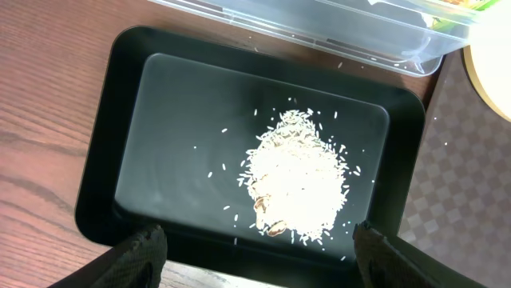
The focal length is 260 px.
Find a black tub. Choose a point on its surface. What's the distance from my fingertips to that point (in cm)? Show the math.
Where the fingertips would meet: at (254, 236), depth ≈ 9.5 cm
Black tub: at (120, 145), depth ≈ 24.7 cm
Ahead = object depth - fingertip depth = 24.7 - 9.5 = 15.2 cm
Right of the fingertips ≈ -13.0 cm
Down from the fingertips ≈ -3.3 cm
Distance = √(ahead² + right² + down²) = √(15.2² + (-13.0)² + (-3.3)²) = 20.3 cm
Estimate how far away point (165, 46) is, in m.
0.24
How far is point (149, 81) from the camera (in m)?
0.25
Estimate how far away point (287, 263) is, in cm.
25.0
